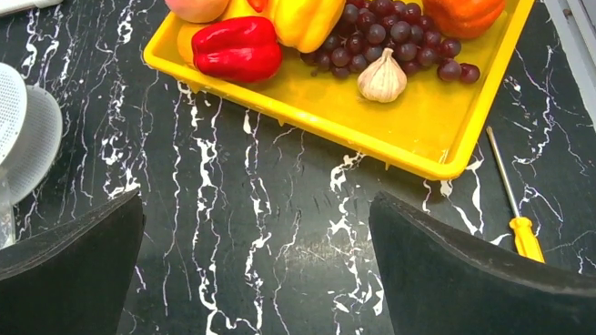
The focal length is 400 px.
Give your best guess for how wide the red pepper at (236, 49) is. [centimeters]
Approx. 9.0 cm.
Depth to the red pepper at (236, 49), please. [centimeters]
Approx. 40.4 cm.
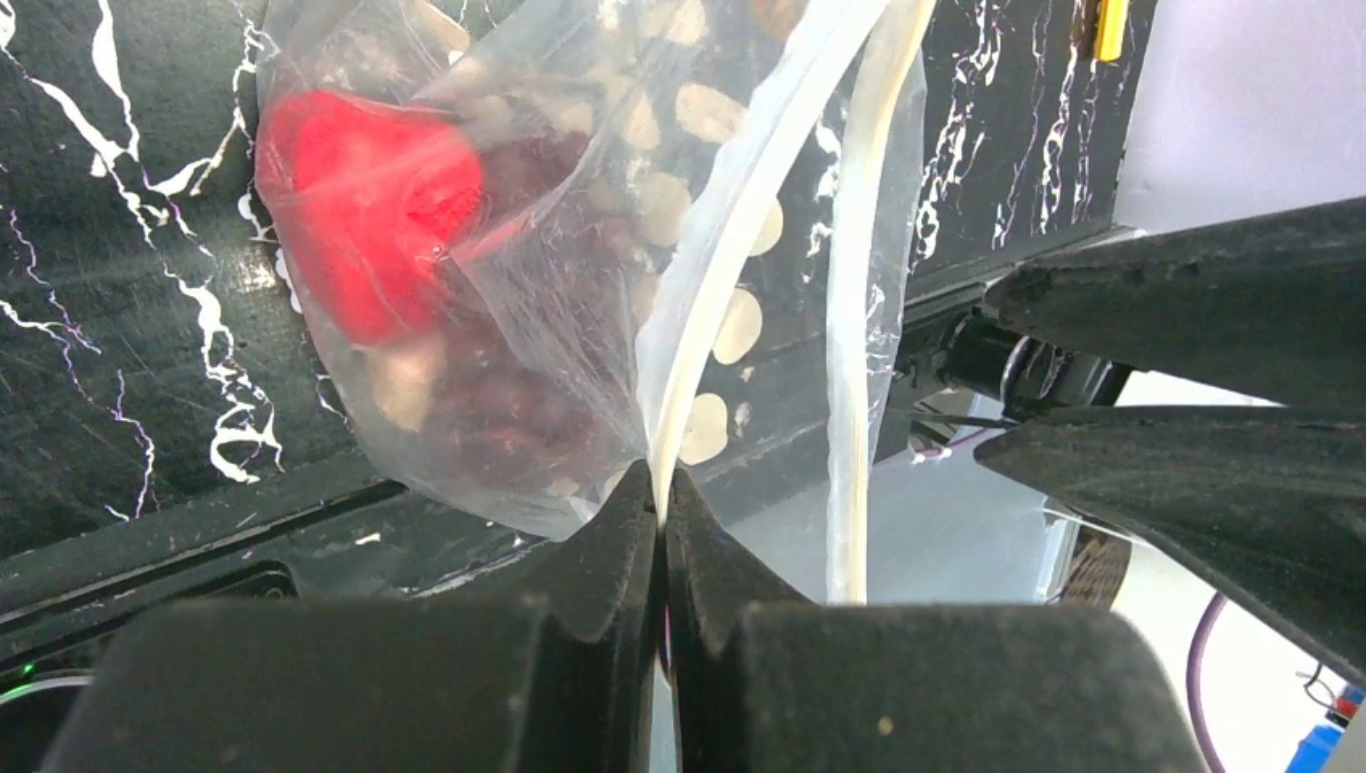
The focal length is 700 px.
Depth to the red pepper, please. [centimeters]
Approx. 24.6 cm.
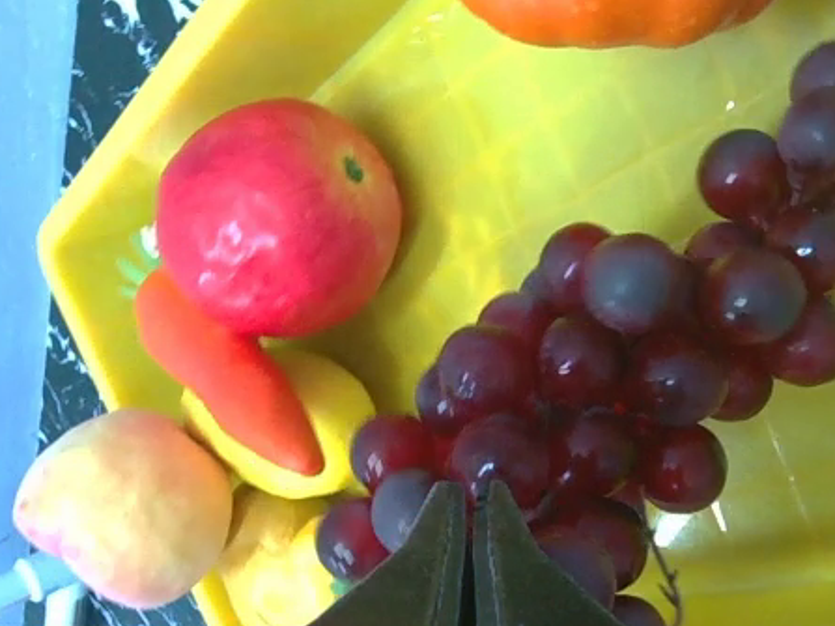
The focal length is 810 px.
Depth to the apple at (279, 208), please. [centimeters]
Approx. 25.2 cm.
